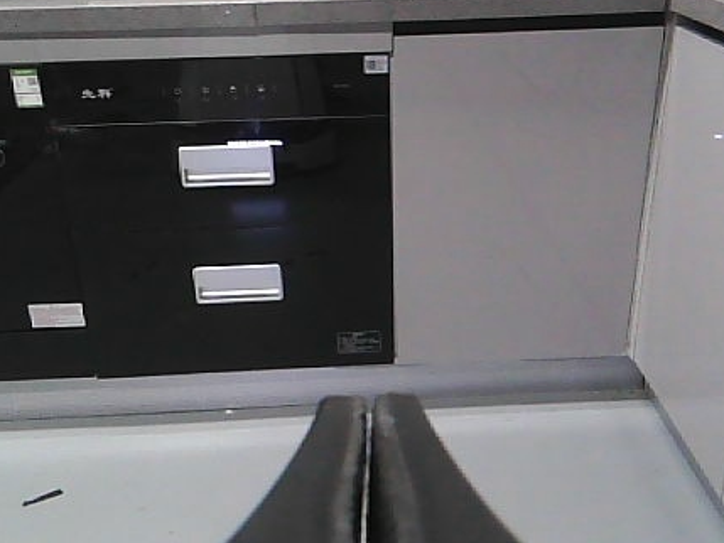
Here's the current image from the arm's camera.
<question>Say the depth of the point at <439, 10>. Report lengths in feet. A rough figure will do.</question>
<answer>Approximately 4 ft.</answer>
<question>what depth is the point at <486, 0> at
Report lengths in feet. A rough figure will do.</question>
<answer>Approximately 4 ft.</answer>
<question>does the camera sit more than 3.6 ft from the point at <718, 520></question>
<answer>Yes.</answer>
